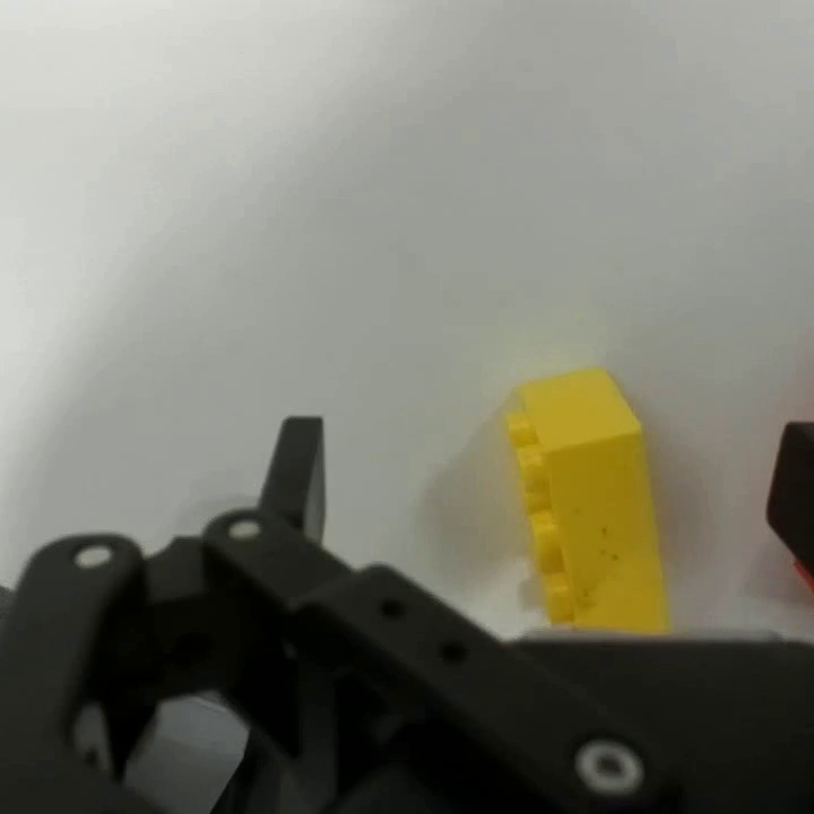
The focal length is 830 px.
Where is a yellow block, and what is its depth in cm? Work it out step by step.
Position in the image: (577, 436)
Opposite edges: (529, 519), (650, 496)
Size in the image = √((650 - 529)² + (519 - 496)²) = 123 px
True size ≈ 2.4 cm
Distance = focal length × true size / size in the image = 830 × 2.4 / 123 = 16.2 cm
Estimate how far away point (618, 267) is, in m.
0.17
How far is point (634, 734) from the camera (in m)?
0.07
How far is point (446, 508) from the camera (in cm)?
19.8
